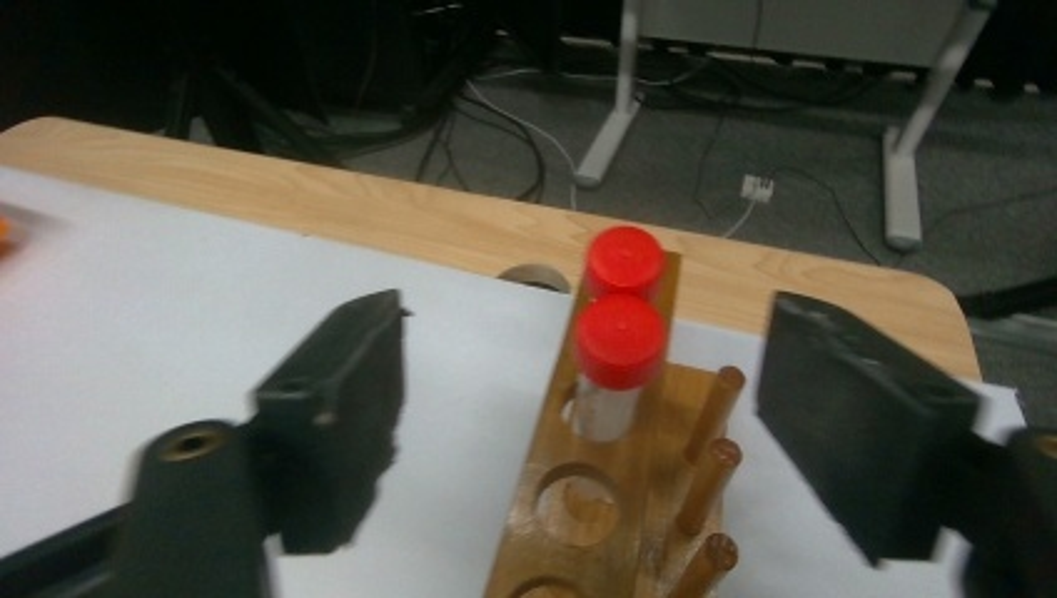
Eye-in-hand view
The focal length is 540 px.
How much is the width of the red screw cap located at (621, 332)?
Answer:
about 0.8 in
